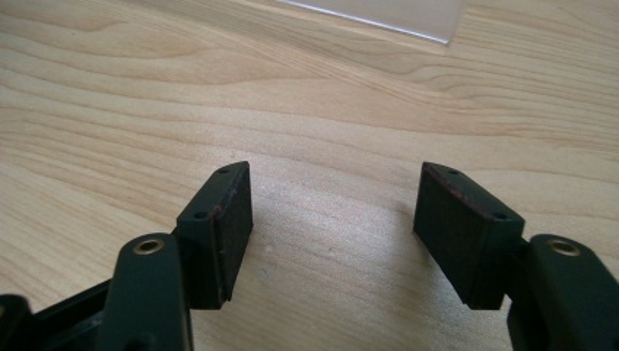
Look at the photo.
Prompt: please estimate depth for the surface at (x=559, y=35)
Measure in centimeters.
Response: 16.6 cm

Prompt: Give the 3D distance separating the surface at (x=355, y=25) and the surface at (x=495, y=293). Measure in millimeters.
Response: 144 mm

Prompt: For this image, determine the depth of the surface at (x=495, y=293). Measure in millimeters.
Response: 72 mm

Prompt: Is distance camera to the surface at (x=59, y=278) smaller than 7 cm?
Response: nope

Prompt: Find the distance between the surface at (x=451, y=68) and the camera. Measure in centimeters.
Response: 15.4 cm

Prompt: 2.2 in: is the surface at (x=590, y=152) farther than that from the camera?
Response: yep

